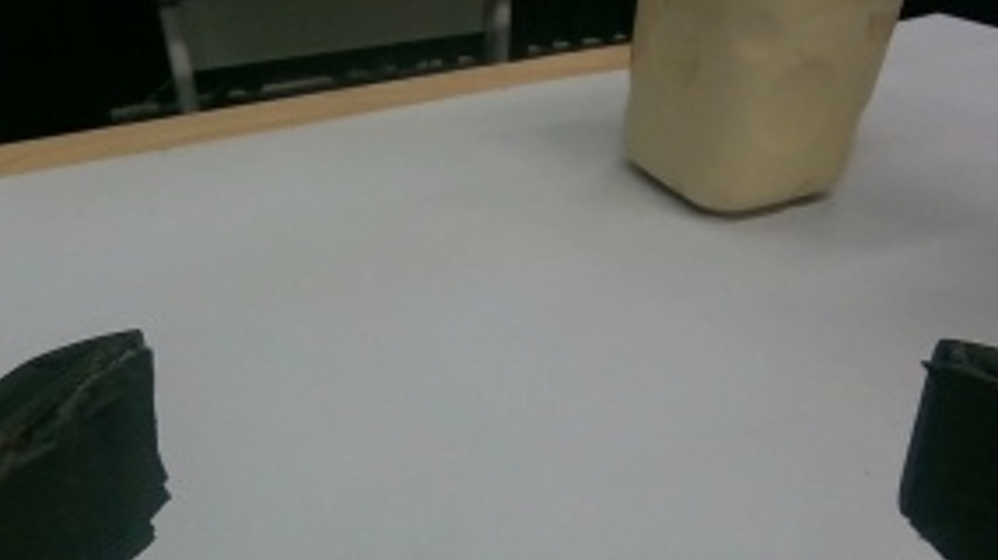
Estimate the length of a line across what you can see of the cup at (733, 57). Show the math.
Actual size ≈ 9.8 cm
Endpoints: (632, 47), (875, 72)
Size in pixels = √((875 − 632)² + (72 − 47)²) = 244 px
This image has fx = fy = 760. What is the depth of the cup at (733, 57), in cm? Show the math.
Distance from the camera = focal length × actual size / size in pixels = 760 × 9.8 / 244 = 30.5 cm
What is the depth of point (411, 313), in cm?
27.2
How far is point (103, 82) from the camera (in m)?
1.576
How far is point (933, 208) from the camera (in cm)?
34.0
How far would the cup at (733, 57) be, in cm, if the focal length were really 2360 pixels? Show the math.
Distance from the camera = focal length × actual size / size in pixels = 2360 × 9.8 / 244 = 94.8 cm
